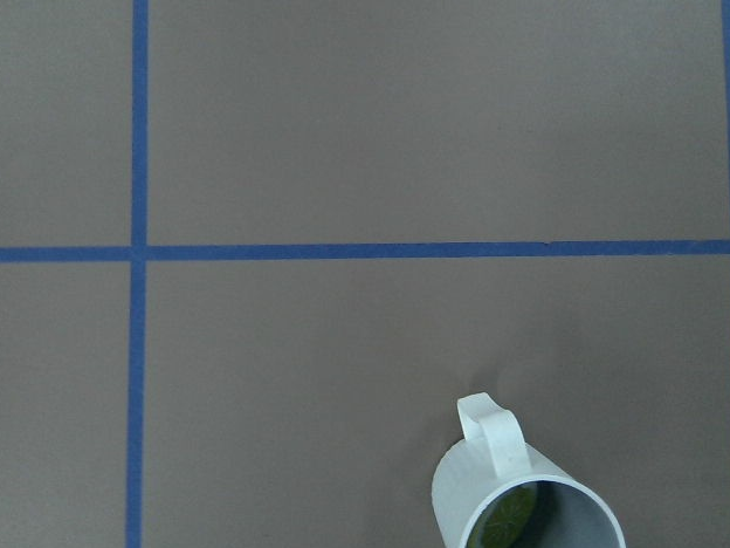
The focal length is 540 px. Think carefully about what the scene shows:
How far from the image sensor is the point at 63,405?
1.137 ft

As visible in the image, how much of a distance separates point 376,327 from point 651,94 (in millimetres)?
245

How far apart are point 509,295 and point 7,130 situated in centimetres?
34.4

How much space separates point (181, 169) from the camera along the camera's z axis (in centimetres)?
35.5

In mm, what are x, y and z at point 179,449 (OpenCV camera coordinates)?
(-119, 112, 348)

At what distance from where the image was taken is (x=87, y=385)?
1.140 ft

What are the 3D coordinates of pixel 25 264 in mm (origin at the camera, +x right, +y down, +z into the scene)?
(-218, -6, 349)

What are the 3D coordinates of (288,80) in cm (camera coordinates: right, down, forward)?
(-5.1, -12.8, 36.0)

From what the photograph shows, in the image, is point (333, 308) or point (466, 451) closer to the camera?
point (466, 451)

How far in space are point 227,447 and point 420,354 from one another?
0.453 feet

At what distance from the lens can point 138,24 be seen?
35.8 cm

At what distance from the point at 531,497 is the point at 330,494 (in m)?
0.128

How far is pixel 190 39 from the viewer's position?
359 millimetres

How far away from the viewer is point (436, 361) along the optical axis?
0.356m

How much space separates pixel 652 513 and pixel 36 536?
1.305 ft

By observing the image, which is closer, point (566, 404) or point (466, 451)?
point (466, 451)

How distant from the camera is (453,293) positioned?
35.8 cm

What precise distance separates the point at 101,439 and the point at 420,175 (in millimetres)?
267

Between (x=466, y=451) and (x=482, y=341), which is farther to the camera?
(x=482, y=341)

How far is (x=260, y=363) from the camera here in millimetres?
352

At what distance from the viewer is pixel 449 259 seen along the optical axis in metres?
0.359
